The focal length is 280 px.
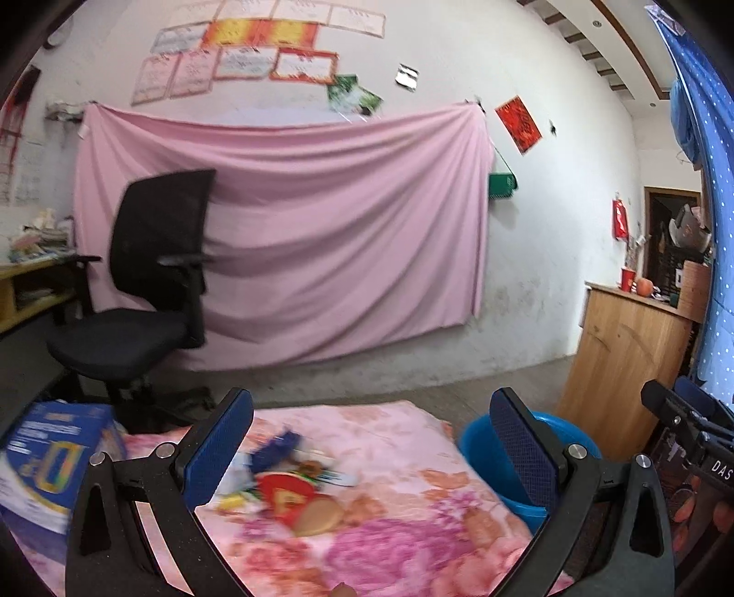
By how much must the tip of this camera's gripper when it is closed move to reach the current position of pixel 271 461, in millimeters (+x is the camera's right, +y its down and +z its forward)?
(-98, 120, 115)

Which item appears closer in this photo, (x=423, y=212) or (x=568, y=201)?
(x=423, y=212)

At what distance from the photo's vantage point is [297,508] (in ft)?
0.562

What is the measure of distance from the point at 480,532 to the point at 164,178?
3.817 ft

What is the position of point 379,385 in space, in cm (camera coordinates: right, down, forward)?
(5.2, 36.1, 130.5)

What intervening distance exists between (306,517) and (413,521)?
0.102 metres

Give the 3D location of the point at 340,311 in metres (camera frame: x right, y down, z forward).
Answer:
(-0.106, 0.005, 1.082)

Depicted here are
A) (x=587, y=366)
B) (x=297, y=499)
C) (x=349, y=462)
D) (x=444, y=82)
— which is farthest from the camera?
(x=444, y=82)

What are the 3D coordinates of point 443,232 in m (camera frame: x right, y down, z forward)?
(0.322, -0.330, 1.140)

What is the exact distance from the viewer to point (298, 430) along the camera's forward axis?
0.348 metres

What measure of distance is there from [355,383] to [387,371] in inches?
6.42

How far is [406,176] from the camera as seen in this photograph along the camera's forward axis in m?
1.045

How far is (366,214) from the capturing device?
102.9 cm

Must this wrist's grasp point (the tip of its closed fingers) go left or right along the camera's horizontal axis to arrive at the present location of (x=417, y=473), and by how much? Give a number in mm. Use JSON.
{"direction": "right", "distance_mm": 56}

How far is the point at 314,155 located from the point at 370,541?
106.9cm

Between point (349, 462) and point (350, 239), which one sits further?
point (350, 239)

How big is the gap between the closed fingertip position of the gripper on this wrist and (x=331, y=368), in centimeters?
110.7

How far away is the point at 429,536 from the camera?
0.186m

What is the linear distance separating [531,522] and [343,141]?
3.902ft

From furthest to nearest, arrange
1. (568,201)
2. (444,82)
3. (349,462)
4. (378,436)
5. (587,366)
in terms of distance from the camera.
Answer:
(568,201), (444,82), (587,366), (378,436), (349,462)

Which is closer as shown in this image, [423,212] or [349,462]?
[349,462]

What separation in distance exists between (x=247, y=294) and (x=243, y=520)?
2.862 ft

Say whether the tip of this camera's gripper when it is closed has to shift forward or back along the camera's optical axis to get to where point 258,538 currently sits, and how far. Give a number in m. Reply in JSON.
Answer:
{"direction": "forward", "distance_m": 0.034}

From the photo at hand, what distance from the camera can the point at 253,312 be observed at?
3.174ft

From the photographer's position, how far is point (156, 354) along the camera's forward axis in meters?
0.487

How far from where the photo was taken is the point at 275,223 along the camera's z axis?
3.080ft

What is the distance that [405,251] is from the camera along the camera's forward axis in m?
1.106
